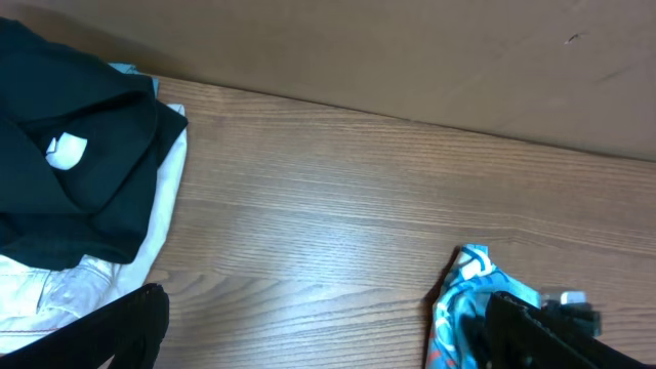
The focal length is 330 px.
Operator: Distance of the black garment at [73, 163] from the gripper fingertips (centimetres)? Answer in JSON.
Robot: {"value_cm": 29.0}
